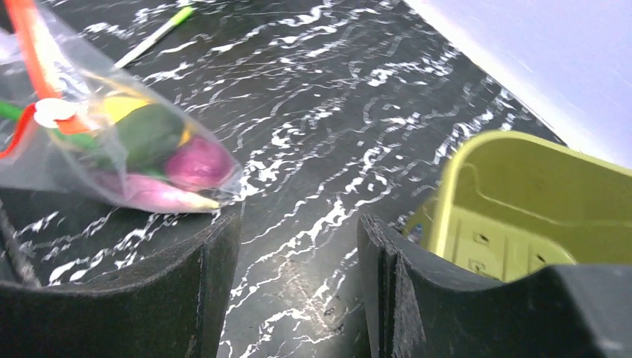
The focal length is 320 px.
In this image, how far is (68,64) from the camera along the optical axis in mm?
191

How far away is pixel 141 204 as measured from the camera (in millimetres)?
338

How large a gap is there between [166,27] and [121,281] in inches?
21.42

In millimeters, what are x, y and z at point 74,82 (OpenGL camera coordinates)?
(-145, 60, -191)

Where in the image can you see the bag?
(112, 149)

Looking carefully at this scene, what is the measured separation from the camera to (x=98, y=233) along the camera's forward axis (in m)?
0.368

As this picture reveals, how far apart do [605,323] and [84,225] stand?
0.450m

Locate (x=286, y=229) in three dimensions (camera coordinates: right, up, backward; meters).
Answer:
(-0.037, -0.058, -0.398)

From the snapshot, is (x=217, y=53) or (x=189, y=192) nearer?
(x=189, y=192)

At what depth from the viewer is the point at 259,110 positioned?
467 millimetres

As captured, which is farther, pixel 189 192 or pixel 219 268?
pixel 189 192

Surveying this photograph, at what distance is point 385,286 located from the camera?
0.093 metres

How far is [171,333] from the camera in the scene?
73 mm

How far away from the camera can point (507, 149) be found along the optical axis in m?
0.304

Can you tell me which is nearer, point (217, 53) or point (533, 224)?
point (533, 224)

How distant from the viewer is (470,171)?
34.1 cm

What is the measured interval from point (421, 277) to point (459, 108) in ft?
1.690

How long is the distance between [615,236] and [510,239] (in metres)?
0.099
